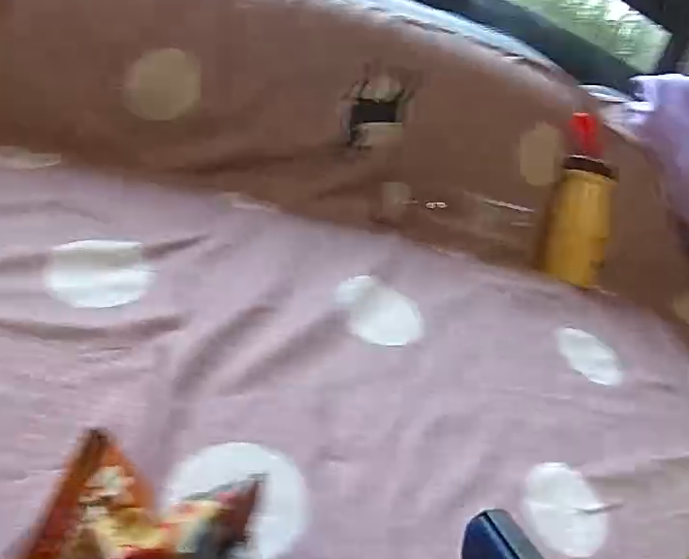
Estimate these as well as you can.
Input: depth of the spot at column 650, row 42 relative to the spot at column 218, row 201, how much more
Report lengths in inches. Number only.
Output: 33.8
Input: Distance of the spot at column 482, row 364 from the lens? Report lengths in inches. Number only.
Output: 16.2
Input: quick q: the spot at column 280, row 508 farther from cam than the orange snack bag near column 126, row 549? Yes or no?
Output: yes
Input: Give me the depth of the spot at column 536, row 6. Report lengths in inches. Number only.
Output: 49.5
